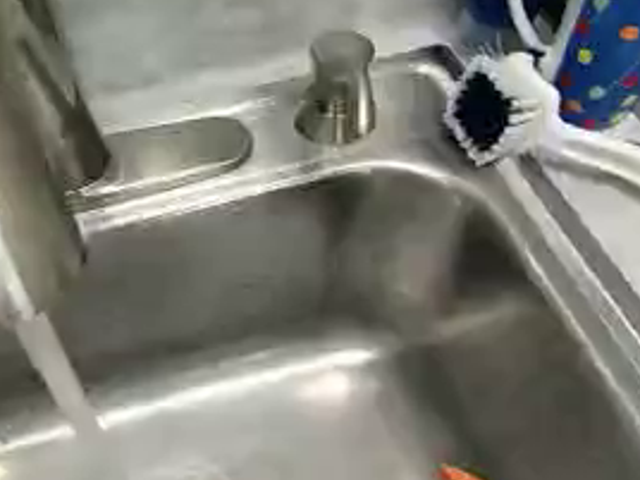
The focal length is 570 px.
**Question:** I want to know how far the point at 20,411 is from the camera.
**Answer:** Its depth is about 17.9 inches.

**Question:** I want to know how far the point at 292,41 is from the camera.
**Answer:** Its depth is about 19.3 inches.

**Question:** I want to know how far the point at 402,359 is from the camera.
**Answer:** Its depth is about 21.1 inches.

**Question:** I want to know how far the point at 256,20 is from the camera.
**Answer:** Its depth is about 18.4 inches.

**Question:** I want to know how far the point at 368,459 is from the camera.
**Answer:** Its depth is about 19.6 inches.

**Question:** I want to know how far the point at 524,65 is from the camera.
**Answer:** Its depth is about 16.7 inches.

